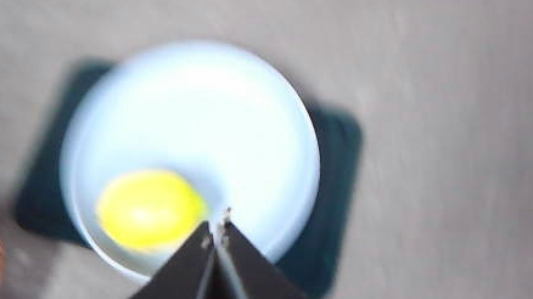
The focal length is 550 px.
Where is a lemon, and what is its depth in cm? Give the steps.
Position in the image: (149, 209)
Opposite edges: (116, 241), (181, 176)
Size in the image = √((181 − 116)² + (241 − 176)²) = 92 px
Real size ≈ 6.5 cm
Depth = focal length × real size / size in the image = 550 × 6.5 / 92 = 38.9 cm
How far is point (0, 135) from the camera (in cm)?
48.5
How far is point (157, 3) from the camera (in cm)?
52.2
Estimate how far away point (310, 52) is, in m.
0.480
